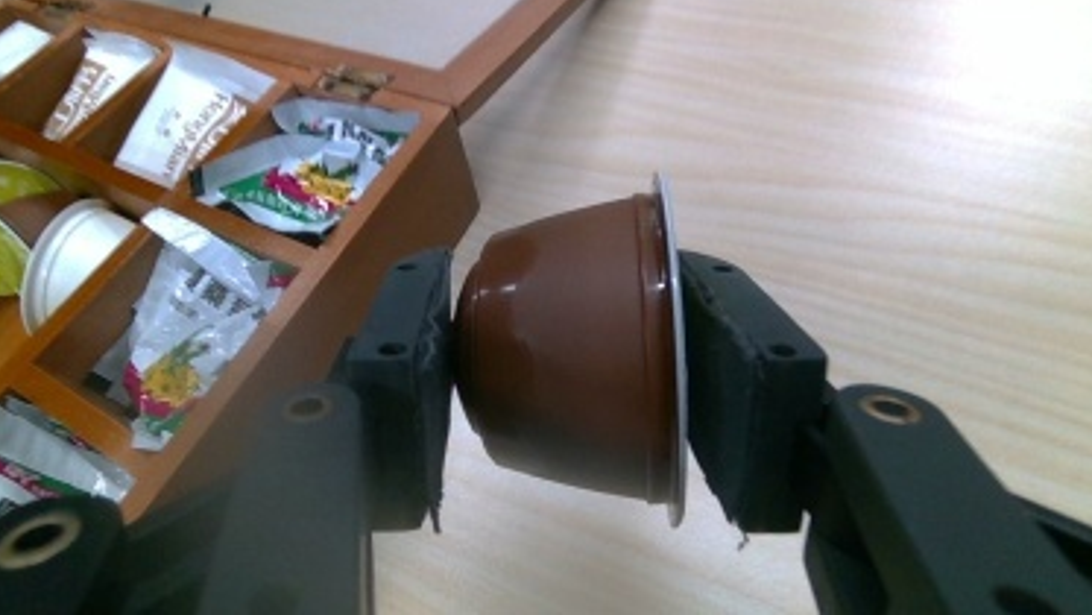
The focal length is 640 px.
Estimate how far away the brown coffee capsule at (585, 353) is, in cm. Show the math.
Physical size ~ 3.1 cm
Edge pixels: (458, 356), (674, 352)
Size in the image = sqrt((674 - 458)**2 + (356 - 352)**2) = 216 px
Distance = focal length * physical size / size in the image = 640 * 3.1 / 216 = 9.2 cm
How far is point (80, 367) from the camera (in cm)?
18.6
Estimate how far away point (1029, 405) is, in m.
0.173
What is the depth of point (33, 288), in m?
0.196
